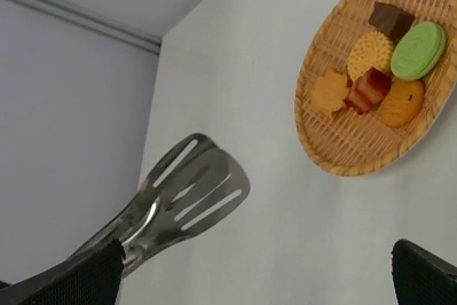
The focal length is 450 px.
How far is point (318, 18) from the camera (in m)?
0.48
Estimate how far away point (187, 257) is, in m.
0.63
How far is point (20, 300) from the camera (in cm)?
9.1
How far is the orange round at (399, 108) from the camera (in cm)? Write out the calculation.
True span ≈ 3.7 cm
Opposite edges: (390, 126), (414, 81)
Span in the image = √((414 - 390)² + (126 - 81)²) = 51 px
Depth = focal length × true span / span in the image = 450 × 3.7 / 51 = 32.6 cm
